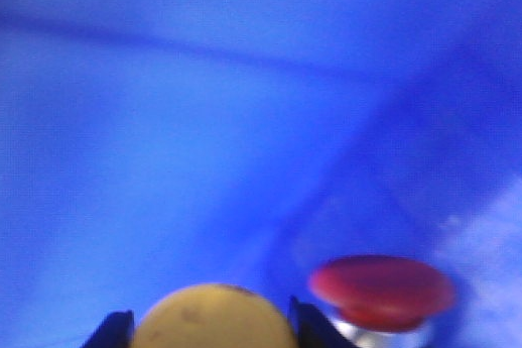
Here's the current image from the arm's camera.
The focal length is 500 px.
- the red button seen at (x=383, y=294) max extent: 41 mm
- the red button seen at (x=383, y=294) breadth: 23 mm
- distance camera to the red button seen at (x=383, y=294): 138 mm
